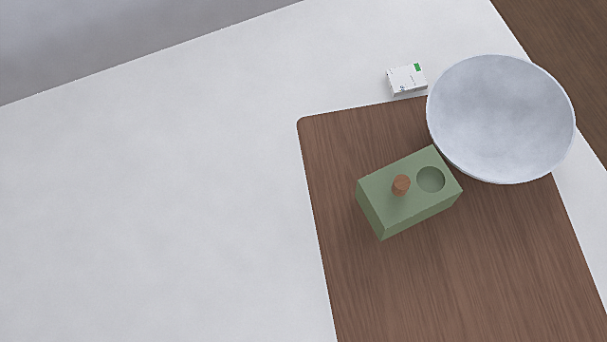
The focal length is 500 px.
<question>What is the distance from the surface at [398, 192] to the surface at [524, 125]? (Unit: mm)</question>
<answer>239</answer>
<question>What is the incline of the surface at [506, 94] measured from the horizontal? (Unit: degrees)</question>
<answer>36</answer>
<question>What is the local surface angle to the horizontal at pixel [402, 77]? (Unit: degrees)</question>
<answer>0</answer>
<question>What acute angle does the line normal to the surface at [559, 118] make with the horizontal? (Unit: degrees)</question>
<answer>29</answer>
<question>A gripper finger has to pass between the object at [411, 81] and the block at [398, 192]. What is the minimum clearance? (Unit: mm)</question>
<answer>110</answer>
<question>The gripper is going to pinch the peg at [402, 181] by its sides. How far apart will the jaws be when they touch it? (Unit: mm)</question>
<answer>20</answer>
